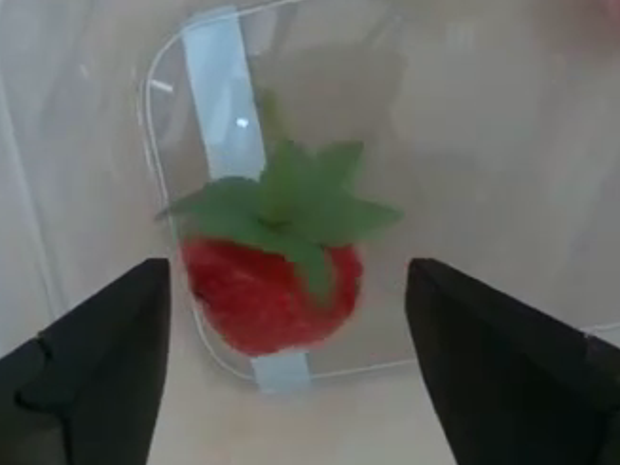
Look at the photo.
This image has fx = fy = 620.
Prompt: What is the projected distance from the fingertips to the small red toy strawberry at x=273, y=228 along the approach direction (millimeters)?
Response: 10

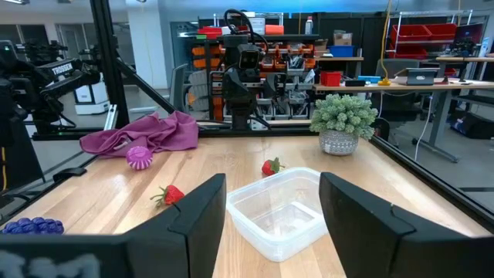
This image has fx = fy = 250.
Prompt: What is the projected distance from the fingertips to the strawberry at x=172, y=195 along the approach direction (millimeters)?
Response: 269

